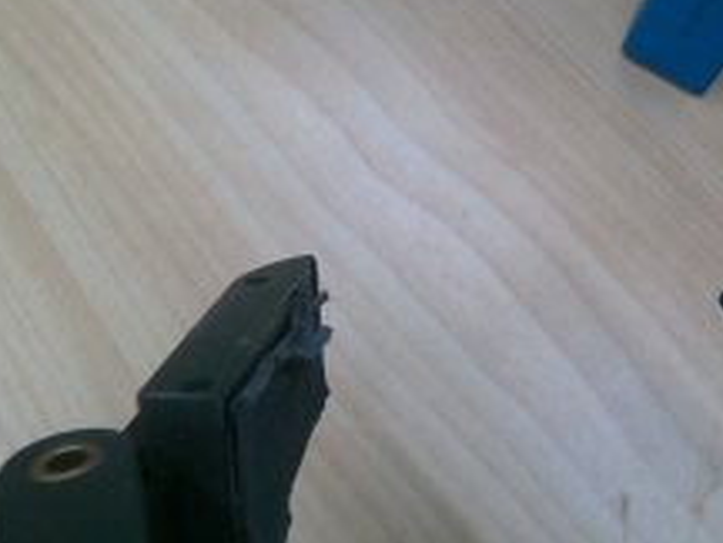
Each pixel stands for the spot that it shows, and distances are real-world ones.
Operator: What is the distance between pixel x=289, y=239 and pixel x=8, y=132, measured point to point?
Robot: Around 67mm.
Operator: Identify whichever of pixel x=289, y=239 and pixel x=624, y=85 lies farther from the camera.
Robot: Pixel x=624, y=85.
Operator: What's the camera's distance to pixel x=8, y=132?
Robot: Around 175mm.
